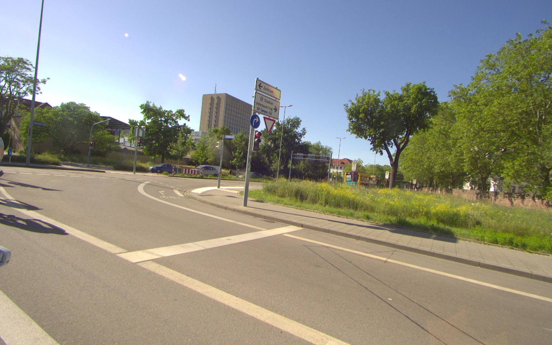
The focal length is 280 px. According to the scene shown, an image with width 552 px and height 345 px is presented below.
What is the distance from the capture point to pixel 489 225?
1076cm

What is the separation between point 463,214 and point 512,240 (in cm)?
227

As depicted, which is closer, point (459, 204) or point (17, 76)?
point (459, 204)

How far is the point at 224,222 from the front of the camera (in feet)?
28.8

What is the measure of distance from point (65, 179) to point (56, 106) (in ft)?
110

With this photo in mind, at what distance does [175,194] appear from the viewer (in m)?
14.7

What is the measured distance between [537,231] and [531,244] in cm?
180

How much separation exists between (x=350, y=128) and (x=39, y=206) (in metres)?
23.6

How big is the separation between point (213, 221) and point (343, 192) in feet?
27.1

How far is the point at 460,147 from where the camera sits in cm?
3295

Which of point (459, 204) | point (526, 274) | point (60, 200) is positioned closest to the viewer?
point (526, 274)

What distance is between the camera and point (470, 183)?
216ft

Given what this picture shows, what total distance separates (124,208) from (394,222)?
9.74 m

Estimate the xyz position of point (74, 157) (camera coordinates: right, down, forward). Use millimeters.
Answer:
(-30652, -3280, 42968)

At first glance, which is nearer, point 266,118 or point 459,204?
point 266,118

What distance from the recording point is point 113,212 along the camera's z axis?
799 centimetres

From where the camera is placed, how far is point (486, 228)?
10.8 metres

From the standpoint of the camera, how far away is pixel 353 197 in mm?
13986

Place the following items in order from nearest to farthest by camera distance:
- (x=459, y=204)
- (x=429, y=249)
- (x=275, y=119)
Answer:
(x=429, y=249) → (x=275, y=119) → (x=459, y=204)

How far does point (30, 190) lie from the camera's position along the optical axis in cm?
982

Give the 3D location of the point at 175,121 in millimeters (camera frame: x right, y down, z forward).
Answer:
(-20219, -11257, 56250)

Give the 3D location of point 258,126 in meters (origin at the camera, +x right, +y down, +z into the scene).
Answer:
(-0.80, -2.21, 12.23)

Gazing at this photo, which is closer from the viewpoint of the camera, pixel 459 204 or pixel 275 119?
pixel 275 119
